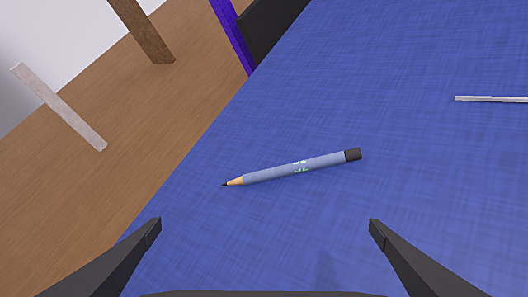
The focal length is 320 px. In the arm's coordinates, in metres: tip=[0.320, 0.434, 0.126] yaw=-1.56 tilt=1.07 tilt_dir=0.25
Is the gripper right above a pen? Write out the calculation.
Pen: pixel (298, 167)
Spot straight below the gripper: (300, 270)
Error right in the picture ≈ 0.007 m
Error up in the picture ≈ 0.081 m
Picture right, in the arm's axes = (cos(yaw), sin(yaw)) = (cos(-1.56), sin(-1.56)) = (0.011, -1.000)
Picture up, in the arm's axes = (-sin(yaw), cos(yaw)) = (1.000, 0.011)
Move = error right × picture right + error up × picture up = 0.007 × (0.011, -1.000) + 0.081 × (1.000, 0.011) = (0.081, -0.006) m
Goal = tip + move = (0.320, 0.434) + (0.081, -0.006) = (0.401, 0.428) m
Distance to move = √(0.081² + (-0.006)²) = 0.081 m
Lined up (within 0.02 m)? 0.081 ≥ 0.02, so no
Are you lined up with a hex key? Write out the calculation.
Hex key: pixel (491, 99)
Spot straight below the gripper: (300, 270)
Error right in the picture ≈ 0.154 m
Error up in the picture ≈ 0.101 m
Picture right, in the arm's axes = (cos(yaw), sin(yaw)) = (cos(-1.56), sin(-1.56)) = (0.011, -1.000)
Picture up, in the arm's axes = (-sin(yaw), cos(yaw)) = (1.000, 0.011)
Move = error right × picture right + error up × picture up = 0.154 × (0.011, -1.000) + 0.101 × (1.000, 0.011) = (0.103, -0.153) m
Goal = tip + move = (0.320, 0.434) + (0.103, -0.153) = (0.423, 0.281) m
Distance to move = √(0.103² + (-0.153)²) = 0.184 m
Lined up (within 0.02 m)? 0.184 ≥ 0.02, so no
